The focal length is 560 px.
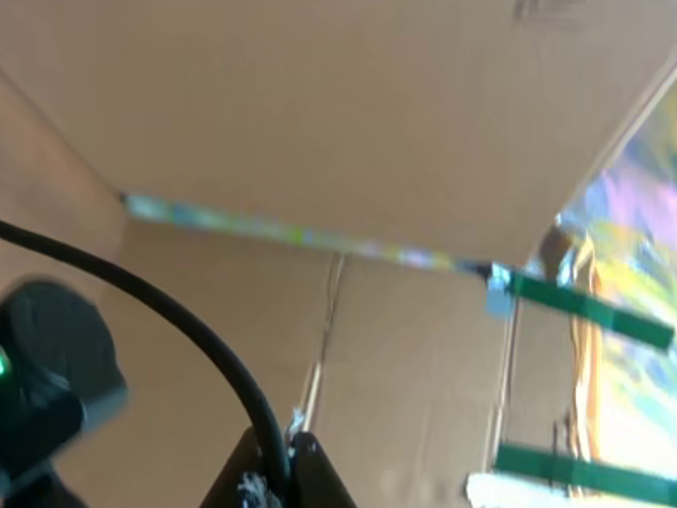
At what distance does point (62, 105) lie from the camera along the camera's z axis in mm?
749

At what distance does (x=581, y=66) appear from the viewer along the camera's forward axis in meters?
0.518

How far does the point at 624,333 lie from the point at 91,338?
0.962 m

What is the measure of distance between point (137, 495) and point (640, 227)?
3.297ft

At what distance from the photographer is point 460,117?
616 mm

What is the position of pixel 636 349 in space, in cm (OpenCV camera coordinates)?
(50.0, 16.1, 98.4)

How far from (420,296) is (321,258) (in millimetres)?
194

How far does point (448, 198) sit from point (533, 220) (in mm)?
123

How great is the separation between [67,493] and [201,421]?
28.05 inches

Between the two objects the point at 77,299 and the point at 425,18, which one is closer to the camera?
the point at 77,299

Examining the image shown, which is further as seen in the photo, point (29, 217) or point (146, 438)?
point (146, 438)

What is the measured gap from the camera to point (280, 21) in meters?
0.530

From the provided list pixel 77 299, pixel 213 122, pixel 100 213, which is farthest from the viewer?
pixel 100 213

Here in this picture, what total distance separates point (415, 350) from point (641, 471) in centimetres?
39.3

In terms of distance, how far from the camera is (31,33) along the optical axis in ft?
2.005

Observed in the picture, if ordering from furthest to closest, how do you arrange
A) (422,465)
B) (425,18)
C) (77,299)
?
(422,465) > (425,18) > (77,299)

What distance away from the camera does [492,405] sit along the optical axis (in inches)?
37.66

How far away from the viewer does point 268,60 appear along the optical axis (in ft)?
1.921

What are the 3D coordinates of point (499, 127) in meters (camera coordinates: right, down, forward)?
(0.173, -0.137, 0.623)

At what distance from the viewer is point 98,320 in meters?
0.253

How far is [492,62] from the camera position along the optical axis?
1.753ft

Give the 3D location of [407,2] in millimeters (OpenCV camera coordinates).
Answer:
(57, -215, 484)

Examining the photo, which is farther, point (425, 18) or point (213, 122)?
point (213, 122)
